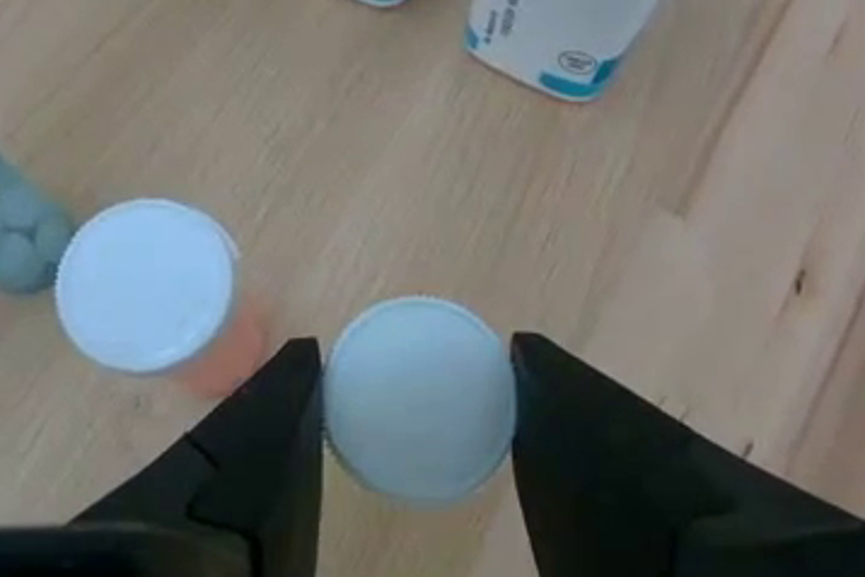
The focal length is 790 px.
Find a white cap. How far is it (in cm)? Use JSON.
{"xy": [416, 380], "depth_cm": 10.3}
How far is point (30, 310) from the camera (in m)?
0.172
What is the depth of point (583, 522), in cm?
7.8
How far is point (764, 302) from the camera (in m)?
0.316
